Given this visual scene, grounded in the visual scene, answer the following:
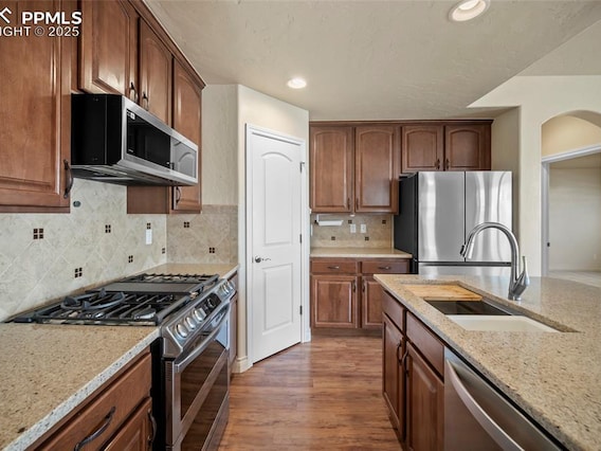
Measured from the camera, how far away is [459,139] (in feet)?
11.7

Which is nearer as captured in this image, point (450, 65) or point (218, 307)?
point (218, 307)

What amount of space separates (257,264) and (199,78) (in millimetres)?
1595

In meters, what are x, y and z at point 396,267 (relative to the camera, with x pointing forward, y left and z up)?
(3.23, -1.01, -0.44)

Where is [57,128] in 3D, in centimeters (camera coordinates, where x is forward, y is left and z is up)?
(99, 83, 33)

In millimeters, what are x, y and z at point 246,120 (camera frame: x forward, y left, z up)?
(2544, 473, 903)

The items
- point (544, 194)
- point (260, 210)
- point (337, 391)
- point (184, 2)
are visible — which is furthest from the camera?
point (544, 194)

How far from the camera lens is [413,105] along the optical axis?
3.08m

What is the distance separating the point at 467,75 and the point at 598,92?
5.39 feet

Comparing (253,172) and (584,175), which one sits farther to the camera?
(584,175)

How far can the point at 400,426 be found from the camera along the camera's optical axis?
1637 millimetres

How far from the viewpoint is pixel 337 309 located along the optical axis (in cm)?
325

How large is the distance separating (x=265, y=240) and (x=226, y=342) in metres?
1.08

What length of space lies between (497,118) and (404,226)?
5.13 feet

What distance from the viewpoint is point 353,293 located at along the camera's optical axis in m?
3.25

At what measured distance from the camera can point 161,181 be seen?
67.6 inches

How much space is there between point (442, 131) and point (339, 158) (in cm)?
124

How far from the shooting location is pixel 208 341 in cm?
140

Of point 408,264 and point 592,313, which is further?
point 408,264

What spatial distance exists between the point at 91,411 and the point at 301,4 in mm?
1896

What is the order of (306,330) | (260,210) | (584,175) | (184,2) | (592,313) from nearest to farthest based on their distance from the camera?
(592,313) → (184,2) → (260,210) → (306,330) → (584,175)

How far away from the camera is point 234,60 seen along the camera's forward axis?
6.93ft

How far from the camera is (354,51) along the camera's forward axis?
2022 millimetres
